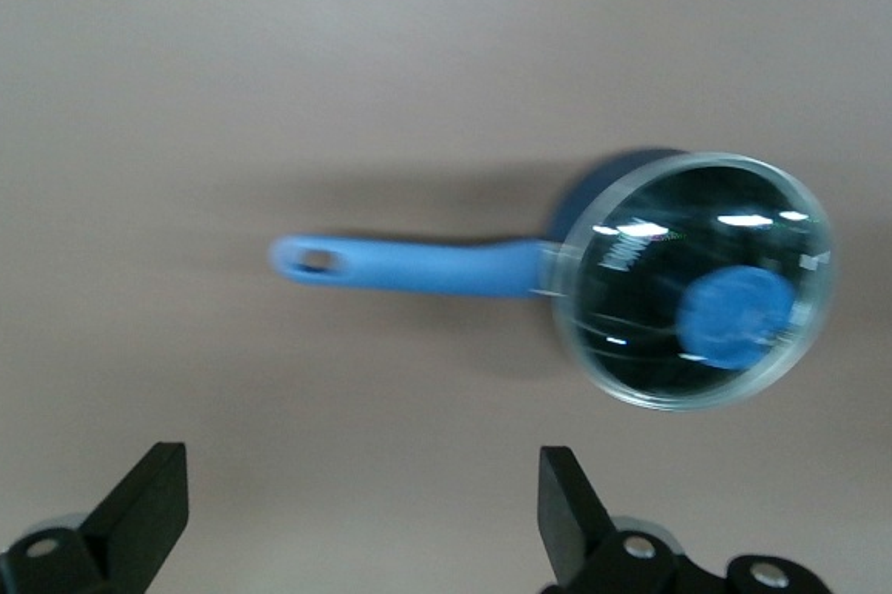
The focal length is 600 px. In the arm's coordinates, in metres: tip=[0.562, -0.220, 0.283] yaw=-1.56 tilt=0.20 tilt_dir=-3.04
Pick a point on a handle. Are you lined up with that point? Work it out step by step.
Handle: at (499, 270)
Going straight down, the gripper lands at: (379, 237)
Error right in the picture ≈ 0.073 m
Error up in the picture ≈ -0.023 m
Picture right, in the arm's axes = (cos(yaw), sin(yaw)) = (cos(-1.56), sin(-1.56)) = (0.011, -1.000)
Picture up, in the arm's axes = (-sin(yaw), cos(yaw)) = (1.000, 0.011)
Move = error right × picture right + error up × picture up = 0.073 × (0.011, -1.000) + (-0.023) × (1.000, 0.011) = (-0.022, -0.073) m
Target = tip + move = (0.562, -0.220) + (-0.022, -0.073) = (0.540, -0.293) m
Distance to move = √((-0.022)² + (-0.073)²) = 0.076 m
Lined up (within 0.02 m)? 0.076 ≥ 0.02, so no
